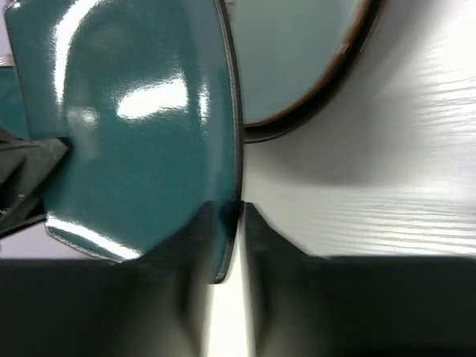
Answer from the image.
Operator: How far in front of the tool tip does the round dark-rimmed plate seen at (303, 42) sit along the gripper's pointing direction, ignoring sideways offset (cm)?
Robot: The approach depth from the fingertips to the round dark-rimmed plate seen at (303, 42) is about 10cm.
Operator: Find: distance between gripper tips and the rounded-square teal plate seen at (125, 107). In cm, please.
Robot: Measured at the fingertips, my distance to the rounded-square teal plate seen at (125, 107) is 9cm.
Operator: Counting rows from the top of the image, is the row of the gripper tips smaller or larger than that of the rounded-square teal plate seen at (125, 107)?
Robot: The row number is larger for the gripper tips.
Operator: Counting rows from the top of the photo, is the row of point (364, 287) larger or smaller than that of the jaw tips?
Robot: The row number is larger for point (364, 287).
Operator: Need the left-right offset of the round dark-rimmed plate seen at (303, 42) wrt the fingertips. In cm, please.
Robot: Compared with the fingertips, the round dark-rimmed plate seen at (303, 42) sits off to the side by 5cm to the right.
